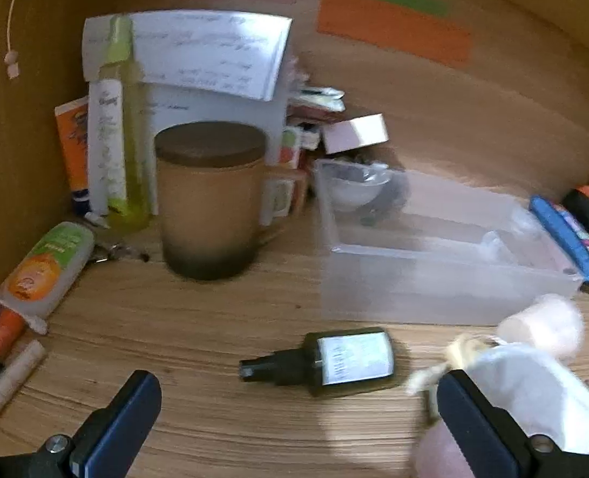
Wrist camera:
Comparing how far the spot at pixel (236, 34) and the pink ball near (448, 475) are from the camera, the farther is the spot at pixel (236, 34).
In camera coordinates, the brown lidded mug near (208, 200) has a depth of 0.23 m.
For the white drawstring pouch near (543, 394) versus the spot at pixel (87, 401), closer to the camera is the white drawstring pouch near (543, 394).
Of the spot at pixel (357, 278) and the dark green spray bottle near (327, 364), nearest the camera position is the dark green spray bottle near (327, 364).
In camera coordinates, the spot at pixel (268, 123) has a depth of 0.30 m.
Measured from the camera, the farther of the spot at pixel (235, 215) and the spot at pixel (259, 257) is the spot at pixel (259, 257).
